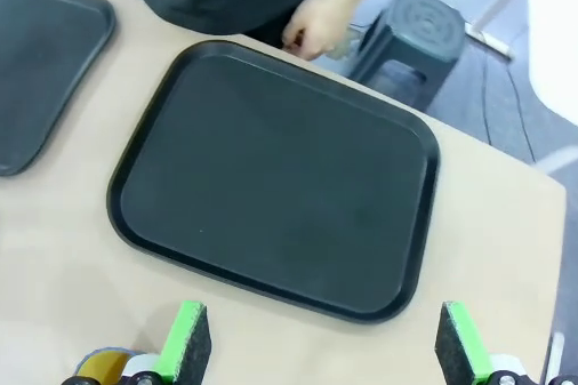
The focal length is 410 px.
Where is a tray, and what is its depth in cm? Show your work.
Location: (266, 177)
Edge pixels: (137, 127), (425, 236)
Size in the image = √((425 - 137)² + (236 - 127)²) = 308 px
Physical size ≈ 34.6 cm
Distance from the camera = focal length · physical size / size in the image = 410 · 34.6 / 308 = 46.1 cm
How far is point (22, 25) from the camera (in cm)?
40.8
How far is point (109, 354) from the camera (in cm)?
25.4
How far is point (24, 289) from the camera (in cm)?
33.3
